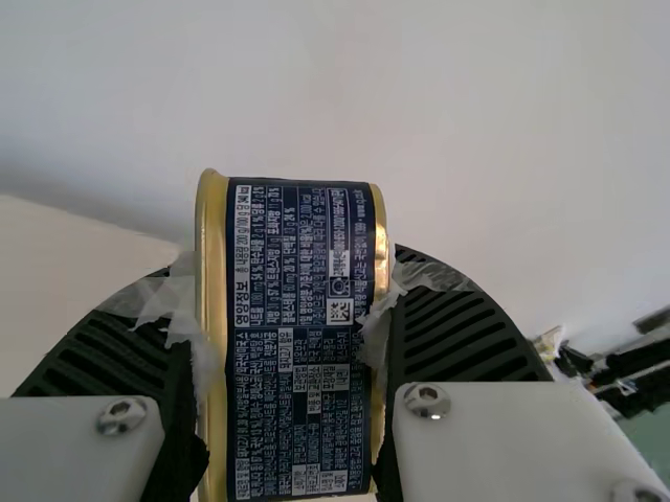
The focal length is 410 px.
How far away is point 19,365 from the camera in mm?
348

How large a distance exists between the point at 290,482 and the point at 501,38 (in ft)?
1.760

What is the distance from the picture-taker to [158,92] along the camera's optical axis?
0.425m

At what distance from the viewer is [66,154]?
444 mm

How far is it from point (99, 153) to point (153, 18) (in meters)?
0.166

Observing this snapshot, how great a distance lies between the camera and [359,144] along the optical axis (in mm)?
555

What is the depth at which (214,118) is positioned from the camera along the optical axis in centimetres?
46.5

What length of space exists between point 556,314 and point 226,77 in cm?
118.7

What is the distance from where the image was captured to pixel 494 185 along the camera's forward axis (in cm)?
68.7

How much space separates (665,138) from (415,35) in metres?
0.549

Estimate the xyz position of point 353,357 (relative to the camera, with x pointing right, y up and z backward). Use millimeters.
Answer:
(5, -29, -106)

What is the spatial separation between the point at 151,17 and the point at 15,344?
31.7 cm

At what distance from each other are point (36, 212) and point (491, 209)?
2.209 ft

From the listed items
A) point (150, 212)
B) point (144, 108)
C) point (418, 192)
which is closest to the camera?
point (144, 108)

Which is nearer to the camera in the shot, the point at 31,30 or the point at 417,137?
the point at 31,30

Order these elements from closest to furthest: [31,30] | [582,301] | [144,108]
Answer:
1. [31,30]
2. [144,108]
3. [582,301]

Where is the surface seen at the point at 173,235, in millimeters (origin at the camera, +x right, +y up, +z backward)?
(-231, 12, -582)

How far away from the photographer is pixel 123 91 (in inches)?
16.30

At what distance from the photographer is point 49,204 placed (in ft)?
1.583

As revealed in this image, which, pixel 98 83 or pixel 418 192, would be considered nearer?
pixel 98 83

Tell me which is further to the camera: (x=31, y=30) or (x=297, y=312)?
(x=31, y=30)

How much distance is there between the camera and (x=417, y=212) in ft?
2.267

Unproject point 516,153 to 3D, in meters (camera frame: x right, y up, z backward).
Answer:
(0.288, 0.144, -0.644)
